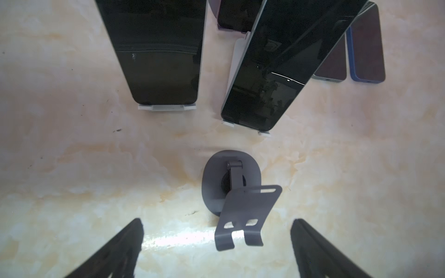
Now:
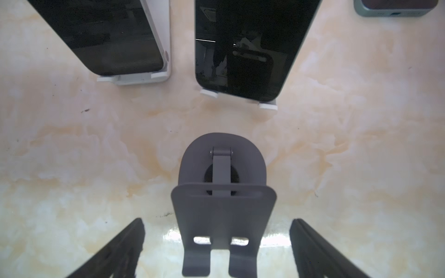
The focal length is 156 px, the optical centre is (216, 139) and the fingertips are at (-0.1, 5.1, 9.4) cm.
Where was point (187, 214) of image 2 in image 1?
[230, 207]
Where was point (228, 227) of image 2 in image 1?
[250, 213]
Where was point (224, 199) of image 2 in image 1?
[253, 195]
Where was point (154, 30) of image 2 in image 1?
[200, 74]
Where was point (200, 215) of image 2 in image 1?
[236, 207]
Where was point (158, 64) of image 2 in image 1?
[192, 100]
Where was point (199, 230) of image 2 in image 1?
[232, 217]
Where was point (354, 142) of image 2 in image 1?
[308, 155]
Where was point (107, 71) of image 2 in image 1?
[146, 101]
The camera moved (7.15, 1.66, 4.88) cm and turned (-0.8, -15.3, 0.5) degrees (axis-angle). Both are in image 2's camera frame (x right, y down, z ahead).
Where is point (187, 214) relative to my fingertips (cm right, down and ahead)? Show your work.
Match in image 1: (230, 207)
Lens distortion: small
With the camera's turn undone = (230, 207) rotated by (0.8, 15.3, -0.5) degrees = (275, 208)
Parallax in x = 275 - 187 = 88 px
Pixels from centre = 275 - 216 = 59 px
Depth = (focal length * move right - pixels from centre * move ahead) / parallax = (156 * 7.15 - 59 * 4.88) / 88 = (1115.4 - 287.92) / 88 = 827.48 / 88 = 9.4 cm
Right of the camera ~ -1.7 cm
Down from the camera ~ 4.3 cm
From the fingertips = (right, down, depth) - fingertips = (-1.7, 4.3, 9.4) - (-0.1, 5.1, 9.4) = (-1.6, -0.8, 0.0) cm
Would the fingertips close on that exact spot? yes
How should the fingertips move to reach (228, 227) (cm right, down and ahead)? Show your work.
Match in image 1: (250, 213)
Lens distortion: small
With the camera's turn undone = (250, 213) rotated by (0.8, 15.3, -0.5) degrees = (298, 217)
Parallax in x = 298 - 228 = 70 px
Pixels from centre = 298 - 216 = 82 px
Depth = (focal length * move right - pixels from centre * move ahead) / parallax = (156 * 7.15 - 82 * 4.88) / 70 = (1115.4 - 400.16) / 70 = 715.24 / 70 = 10.2 cm
Right of the camera ~ 0.8 cm
Down from the camera ~ 5.4 cm
From the fingertips = (right, down, depth) - fingertips = (0.8, 5.4, 10.2) - (-0.1, 5.1, 9.4) = (0.9, 0.3, 0.8) cm
Would the fingertips close on that exact spot? maybe
